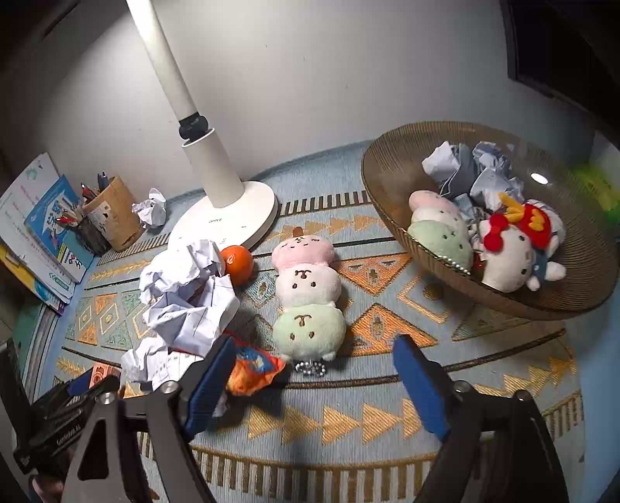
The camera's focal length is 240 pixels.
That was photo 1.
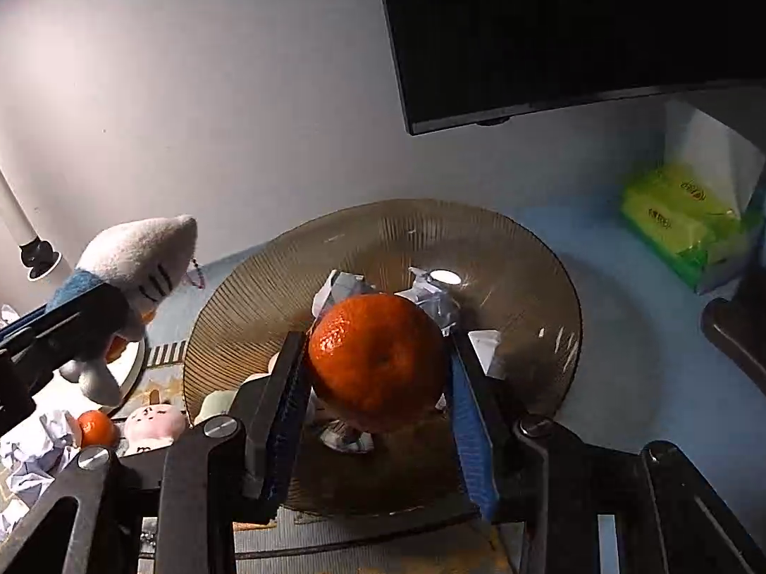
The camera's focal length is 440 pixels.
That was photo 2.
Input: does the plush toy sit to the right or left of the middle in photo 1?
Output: right
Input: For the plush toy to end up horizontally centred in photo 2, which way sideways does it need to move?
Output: right
